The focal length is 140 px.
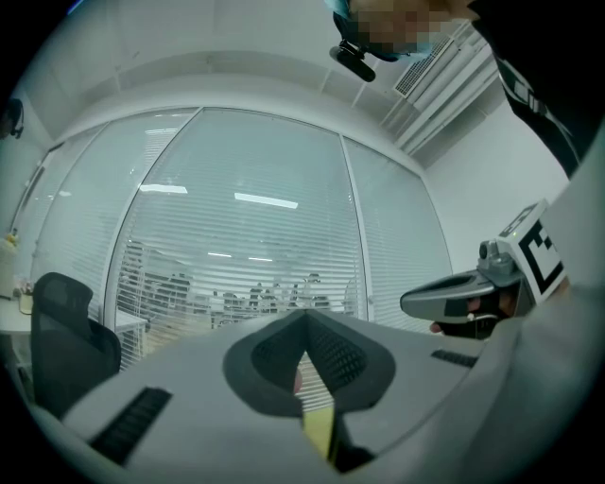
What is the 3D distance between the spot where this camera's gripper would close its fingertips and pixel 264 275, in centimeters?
39.7

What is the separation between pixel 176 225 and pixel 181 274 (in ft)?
0.606

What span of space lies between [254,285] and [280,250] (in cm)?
15.3

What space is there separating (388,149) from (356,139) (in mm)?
457

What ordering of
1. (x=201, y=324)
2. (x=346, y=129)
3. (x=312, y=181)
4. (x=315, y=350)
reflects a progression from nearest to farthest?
(x=315, y=350)
(x=201, y=324)
(x=312, y=181)
(x=346, y=129)

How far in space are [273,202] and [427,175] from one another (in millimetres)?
1979

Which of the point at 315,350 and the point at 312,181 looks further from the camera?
the point at 312,181

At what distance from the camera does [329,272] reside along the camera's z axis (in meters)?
0.550

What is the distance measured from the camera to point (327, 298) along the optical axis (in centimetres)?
51.4

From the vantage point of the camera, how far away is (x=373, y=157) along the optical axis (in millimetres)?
979

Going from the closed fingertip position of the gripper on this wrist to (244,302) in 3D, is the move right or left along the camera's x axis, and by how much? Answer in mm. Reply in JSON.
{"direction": "left", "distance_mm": 199}

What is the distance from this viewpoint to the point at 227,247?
465 millimetres

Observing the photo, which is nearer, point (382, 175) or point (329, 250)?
point (329, 250)

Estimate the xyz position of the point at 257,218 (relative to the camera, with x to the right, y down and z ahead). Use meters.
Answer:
(-0.174, -0.089, 0.532)

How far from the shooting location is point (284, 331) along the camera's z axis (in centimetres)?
7.8

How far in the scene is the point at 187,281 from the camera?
38.8 centimetres

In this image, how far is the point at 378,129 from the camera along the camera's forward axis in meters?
1.292

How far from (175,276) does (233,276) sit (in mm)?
204

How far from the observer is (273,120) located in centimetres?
78.3

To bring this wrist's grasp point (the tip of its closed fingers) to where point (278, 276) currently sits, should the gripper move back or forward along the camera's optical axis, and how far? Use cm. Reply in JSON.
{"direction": "forward", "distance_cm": 37.9}

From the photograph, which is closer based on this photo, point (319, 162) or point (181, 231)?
point (181, 231)

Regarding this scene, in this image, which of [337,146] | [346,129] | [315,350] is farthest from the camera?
[346,129]

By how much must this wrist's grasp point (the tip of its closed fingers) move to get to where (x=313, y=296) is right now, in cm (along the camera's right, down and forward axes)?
(3.1, 14.7, 39.2)

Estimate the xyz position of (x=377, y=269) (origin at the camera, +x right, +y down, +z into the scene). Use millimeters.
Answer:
(354, 133, 623)

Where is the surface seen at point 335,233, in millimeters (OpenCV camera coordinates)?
(142, -34, 616)

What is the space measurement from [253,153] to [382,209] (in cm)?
77.9

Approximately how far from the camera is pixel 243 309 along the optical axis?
420 millimetres
